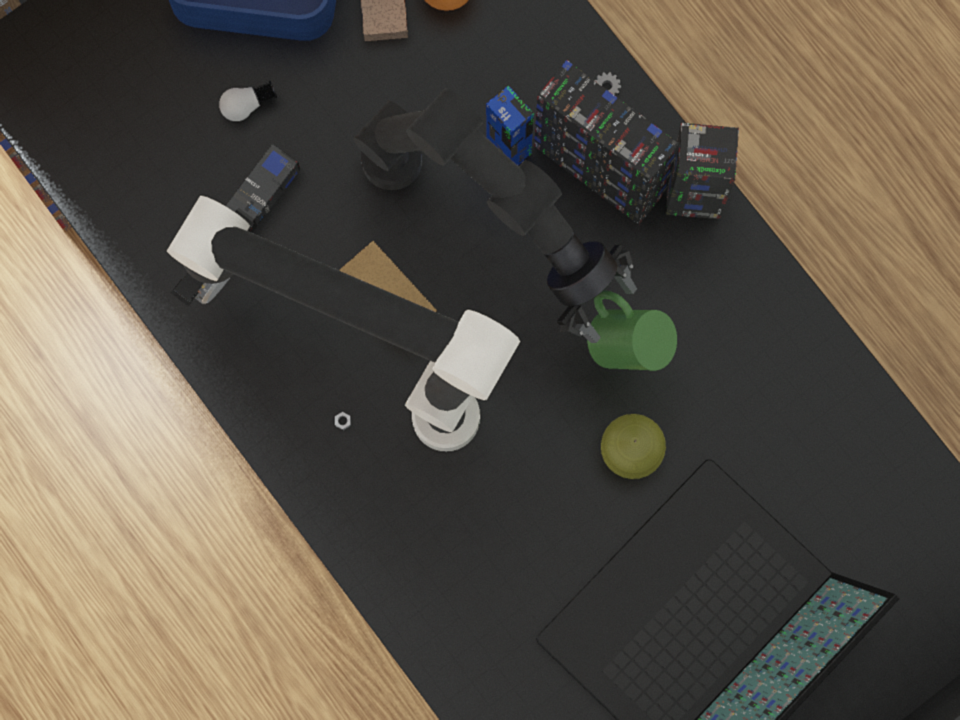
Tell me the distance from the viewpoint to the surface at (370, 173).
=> The camera is 304 centimeters from the surface at (370, 173).
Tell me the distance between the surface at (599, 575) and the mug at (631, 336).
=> Close to 34 centimeters.
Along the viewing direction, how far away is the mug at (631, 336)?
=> Somewhere near 280 centimeters.
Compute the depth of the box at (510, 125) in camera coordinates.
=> It's about 289 centimeters away.
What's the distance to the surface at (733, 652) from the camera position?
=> Approximately 294 centimeters.
